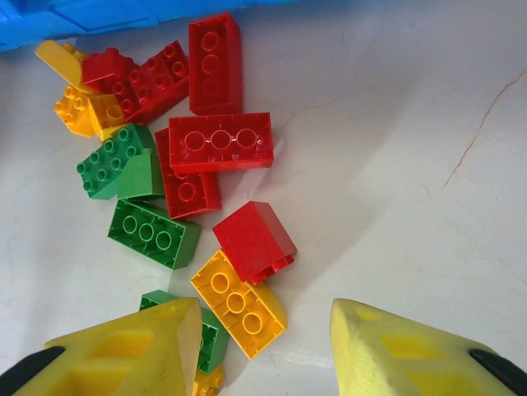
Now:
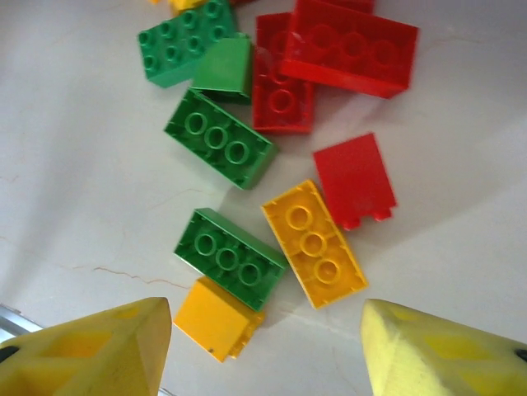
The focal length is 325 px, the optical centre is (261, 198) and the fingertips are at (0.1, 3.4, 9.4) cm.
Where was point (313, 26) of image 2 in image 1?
[186, 135]
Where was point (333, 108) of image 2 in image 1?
[233, 184]
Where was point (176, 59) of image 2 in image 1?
[107, 178]
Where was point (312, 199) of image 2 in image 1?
[227, 264]
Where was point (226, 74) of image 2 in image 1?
[140, 183]
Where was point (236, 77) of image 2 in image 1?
[147, 183]
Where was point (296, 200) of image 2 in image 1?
[216, 268]
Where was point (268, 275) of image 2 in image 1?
[209, 338]
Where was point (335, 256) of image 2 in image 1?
[256, 308]
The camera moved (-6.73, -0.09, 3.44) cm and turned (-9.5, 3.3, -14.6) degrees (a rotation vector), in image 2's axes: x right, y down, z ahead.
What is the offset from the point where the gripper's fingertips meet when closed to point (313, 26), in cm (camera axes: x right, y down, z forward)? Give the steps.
Same point in image 1: (186, 135)
Lens distortion: small
Without the rotation = (186, 135) rotated by (9.5, -3.3, 14.6) degrees = (188, 55)
Disparity in x = 188 - 313 = -125 px
Pixels from centre = 188 - 261 = -73 px
Depth = (focal length * move right - pixels from centre * move ahead) / disparity = (325 * (-6.73) - (-73) * 3.44) / (-125) = (-2187.25 - (-251.12)) / (-125) = -1936.13 / (-125) = 15.5 cm
Right of the camera = (x - centre x) * depth / focal length = (313 - 261) * 15.5 / 325 = 2.5 cm
Down from the camera = (y - centre y) * depth / focal length = (26 - 198) * 15.5 / 325 = -8.2 cm
Offset = (right, down, depth) - fingertips = (2.5, -8.2, 15.5) - (0.1, 3.4, 9.4) = (2.4, -11.6, 6.1) cm
Between the fingers? no
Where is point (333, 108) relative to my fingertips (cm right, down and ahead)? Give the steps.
Same point in image 1: (233, 184)
Lens distortion: small
Without the rotation = (233, 184) rotated by (9.5, -3.3, 14.6) degrees = (225, 120)
Disparity in x = 225 - 333 = -108 px
Pixels from centre = 225 - 261 = -36 px
Depth = (focal length * move right - pixels from centre * move ahead) / disparity = (325 * (-6.73) - (-36) * 3.44) / (-108) = (-2187.25 - (-123.84)) / (-108) = -2063.41 / (-108) = 19.1 cm
Right of the camera = (x - centre x) * depth / focal length = (333 - 261) * 19.1 / 325 = 4.2 cm
Down from the camera = (y - centre y) * depth / focal length = (108 - 198) * 19.1 / 325 = -5.3 cm
Offset = (right, down, depth) - fingertips = (4.2, -5.3, 19.1) - (0.1, 3.4, 9.4) = (4.1, -8.7, 9.7) cm
Between the fingers? no
